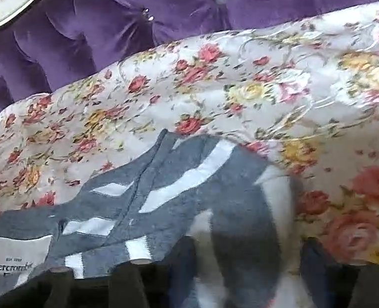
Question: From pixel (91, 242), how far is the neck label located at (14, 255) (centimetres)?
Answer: 7.6 cm

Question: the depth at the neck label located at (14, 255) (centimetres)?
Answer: 23.6 cm

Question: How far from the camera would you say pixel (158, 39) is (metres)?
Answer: 0.387 m

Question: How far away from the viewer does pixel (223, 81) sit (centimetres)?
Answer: 29.8 cm

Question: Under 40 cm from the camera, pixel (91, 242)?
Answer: yes

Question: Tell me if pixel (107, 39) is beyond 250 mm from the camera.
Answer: yes

